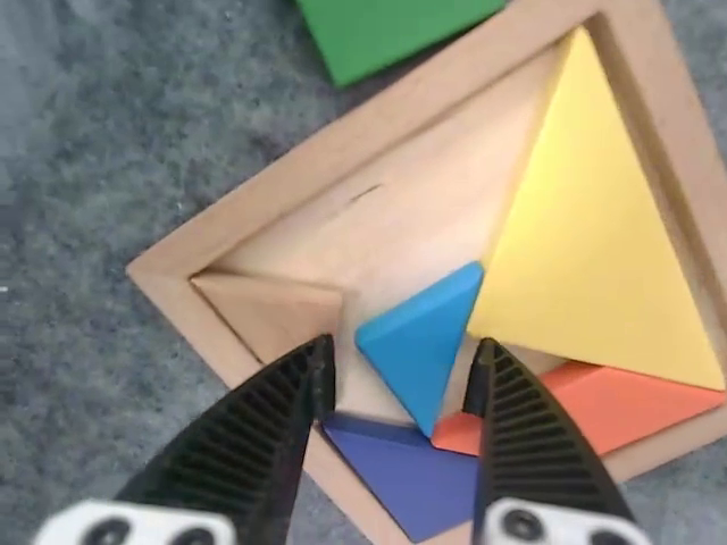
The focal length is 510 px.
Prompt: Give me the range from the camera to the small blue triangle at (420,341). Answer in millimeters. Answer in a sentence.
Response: Along the camera's viewing axis, the small blue triangle at (420,341) is 126 millimeters out.

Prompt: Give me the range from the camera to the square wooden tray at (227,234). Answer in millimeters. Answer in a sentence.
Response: Along the camera's viewing axis, the square wooden tray at (227,234) is 115 millimeters out.

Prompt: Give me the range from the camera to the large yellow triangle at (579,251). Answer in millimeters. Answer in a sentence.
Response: Along the camera's viewing axis, the large yellow triangle at (579,251) is 118 millimeters out.

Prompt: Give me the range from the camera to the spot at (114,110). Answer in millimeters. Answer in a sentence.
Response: Along the camera's viewing axis, the spot at (114,110) is 110 millimeters out.

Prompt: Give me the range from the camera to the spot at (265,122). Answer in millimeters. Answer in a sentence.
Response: Along the camera's viewing axis, the spot at (265,122) is 111 millimeters out.

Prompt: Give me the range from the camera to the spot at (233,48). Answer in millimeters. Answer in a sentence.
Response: Along the camera's viewing axis, the spot at (233,48) is 105 millimeters out.

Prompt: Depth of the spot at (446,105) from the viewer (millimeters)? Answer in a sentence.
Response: In this image, the depth of the spot at (446,105) is roughly 106 millimeters.

